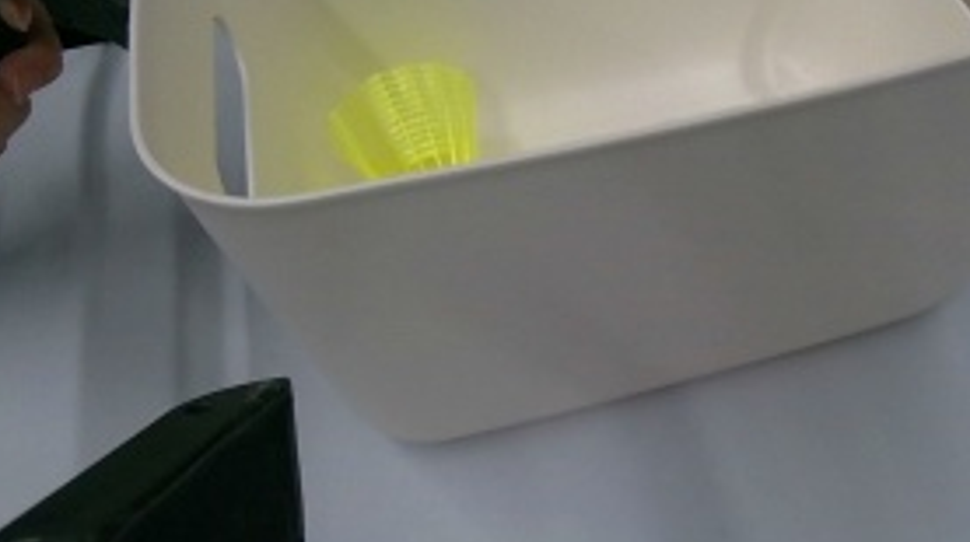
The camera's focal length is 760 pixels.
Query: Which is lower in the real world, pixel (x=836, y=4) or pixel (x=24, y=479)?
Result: Pixel (x=24, y=479).
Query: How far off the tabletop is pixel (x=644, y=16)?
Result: 0.039 meters.
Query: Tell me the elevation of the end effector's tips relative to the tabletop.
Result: 0.160 meters.
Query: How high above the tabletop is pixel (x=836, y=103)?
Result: 0.144 meters.
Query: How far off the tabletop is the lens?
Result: 0.262 meters.
